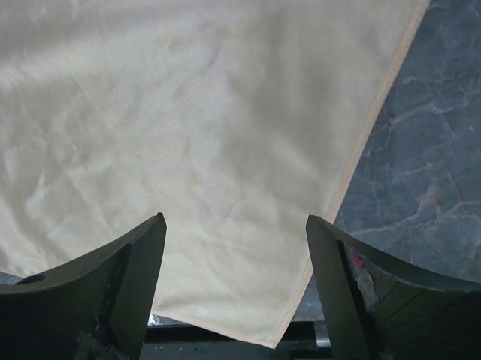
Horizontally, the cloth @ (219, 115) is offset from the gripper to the left.
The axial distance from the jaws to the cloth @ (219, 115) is 80 mm.
